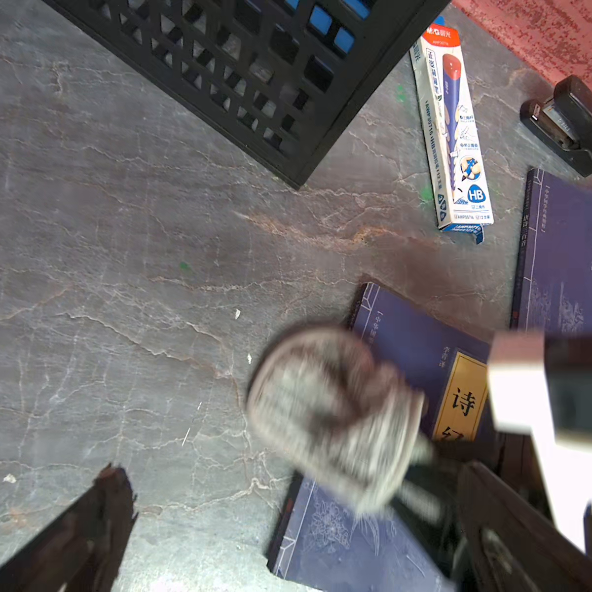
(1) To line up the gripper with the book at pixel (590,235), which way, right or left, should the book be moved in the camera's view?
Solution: left
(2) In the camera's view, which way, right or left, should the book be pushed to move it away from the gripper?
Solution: right
